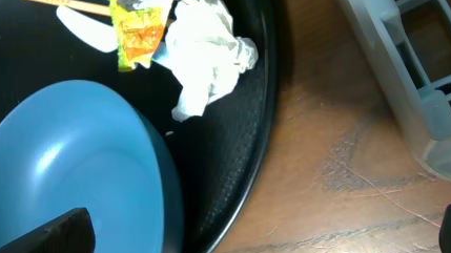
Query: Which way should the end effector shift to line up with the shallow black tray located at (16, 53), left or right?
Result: left
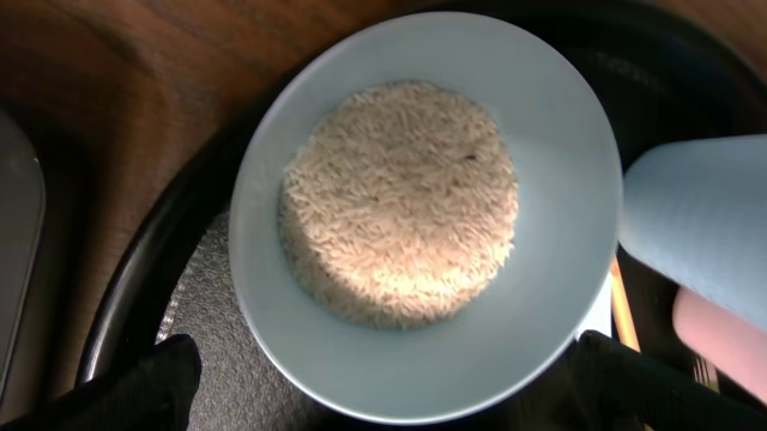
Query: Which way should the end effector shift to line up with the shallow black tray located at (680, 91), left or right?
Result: right
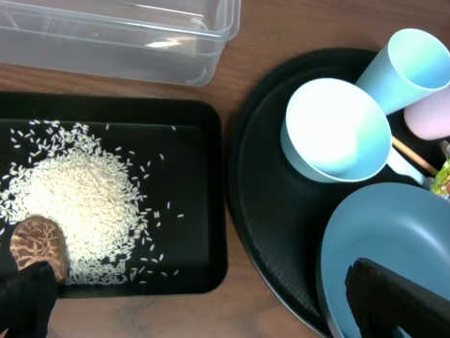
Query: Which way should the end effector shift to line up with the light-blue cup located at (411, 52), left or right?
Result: right
